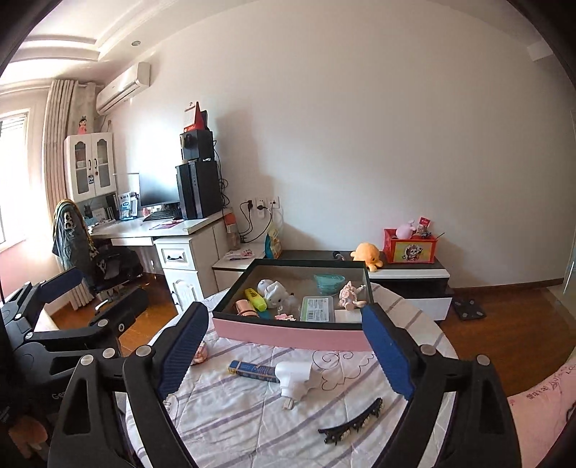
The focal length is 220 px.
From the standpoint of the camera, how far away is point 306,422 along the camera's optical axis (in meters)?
0.213

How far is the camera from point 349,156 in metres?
1.330

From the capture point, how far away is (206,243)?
132.1 centimetres

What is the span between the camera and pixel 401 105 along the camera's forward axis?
3.666 feet

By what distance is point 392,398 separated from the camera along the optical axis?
8.68 inches

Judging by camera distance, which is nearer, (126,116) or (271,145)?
(271,145)

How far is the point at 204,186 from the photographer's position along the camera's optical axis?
52.50 inches

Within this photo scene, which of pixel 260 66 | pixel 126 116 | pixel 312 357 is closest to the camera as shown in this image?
pixel 312 357

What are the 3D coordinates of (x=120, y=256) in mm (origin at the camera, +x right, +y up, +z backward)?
(-1401, -87, -1521)

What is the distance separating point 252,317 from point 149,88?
233.7 centimetres

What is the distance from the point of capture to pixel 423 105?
106.8 centimetres

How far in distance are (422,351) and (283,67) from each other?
173.9cm

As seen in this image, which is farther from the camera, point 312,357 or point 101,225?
point 101,225

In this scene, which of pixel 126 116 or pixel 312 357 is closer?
pixel 312 357

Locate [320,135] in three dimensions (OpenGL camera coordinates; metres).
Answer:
(0.243, 0.739, -1.325)

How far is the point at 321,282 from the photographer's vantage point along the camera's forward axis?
0.477 m

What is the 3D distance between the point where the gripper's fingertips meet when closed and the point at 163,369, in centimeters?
8.0

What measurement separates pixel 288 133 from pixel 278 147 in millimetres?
119

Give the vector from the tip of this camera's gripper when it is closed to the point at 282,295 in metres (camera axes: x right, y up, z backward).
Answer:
(-0.004, -0.063, -0.322)

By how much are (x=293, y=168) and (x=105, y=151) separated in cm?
211.4

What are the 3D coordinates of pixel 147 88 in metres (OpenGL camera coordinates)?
(-1.342, 1.557, -1.439)

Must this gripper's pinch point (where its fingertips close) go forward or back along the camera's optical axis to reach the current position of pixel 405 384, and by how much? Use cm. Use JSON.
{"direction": "back", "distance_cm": 6.6}

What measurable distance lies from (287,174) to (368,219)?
2.061 feet

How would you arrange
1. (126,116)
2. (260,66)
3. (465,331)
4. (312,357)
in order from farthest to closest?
(126,116) → (260,66) → (465,331) → (312,357)

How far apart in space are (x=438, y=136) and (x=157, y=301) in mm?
2651

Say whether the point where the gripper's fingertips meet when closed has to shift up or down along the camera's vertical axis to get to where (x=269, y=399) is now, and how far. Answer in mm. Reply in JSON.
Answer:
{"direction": "down", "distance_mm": 173}

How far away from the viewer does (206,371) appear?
11.81 inches
